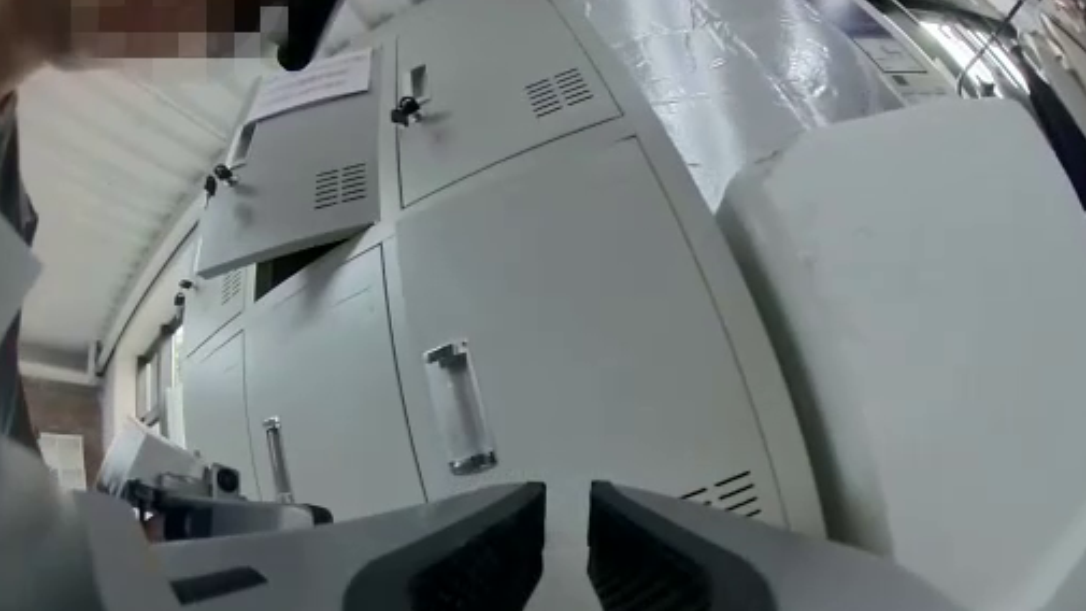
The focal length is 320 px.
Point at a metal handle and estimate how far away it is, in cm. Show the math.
Location: (459, 405)
Endpoints: (441, 344), (476, 473)
Span in pixels = √((476 − 441)² + (473 − 344)²) = 134 px
Actual span ≈ 11.2 cm
Distance from the camera = focal length × actual span ÷ span in pixels = 320 × 11.2 ÷ 134 = 26.7 cm
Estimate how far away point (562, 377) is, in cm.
25.3
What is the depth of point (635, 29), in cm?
42.1
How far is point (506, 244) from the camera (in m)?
0.290
